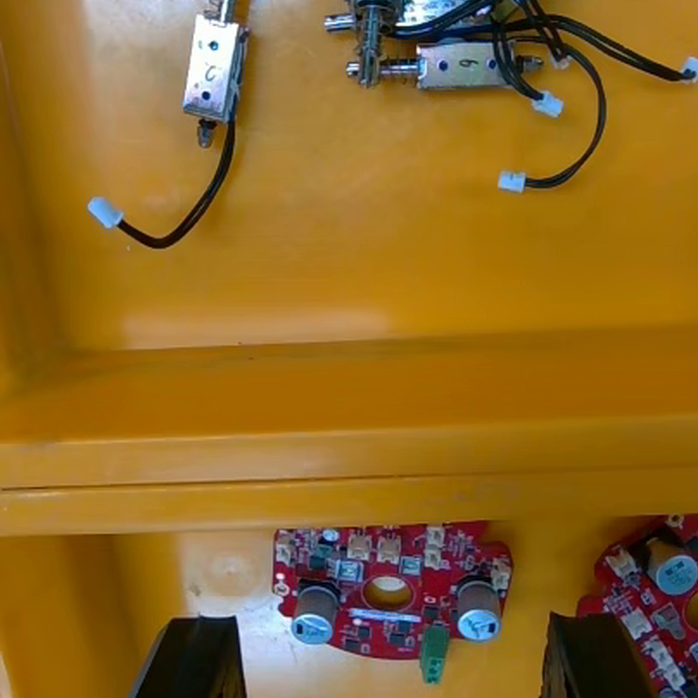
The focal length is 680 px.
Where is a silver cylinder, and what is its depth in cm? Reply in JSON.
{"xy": [479, 612], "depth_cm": 24.4}
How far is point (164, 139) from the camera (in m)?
0.230
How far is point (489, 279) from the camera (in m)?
0.238
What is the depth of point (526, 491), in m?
0.188
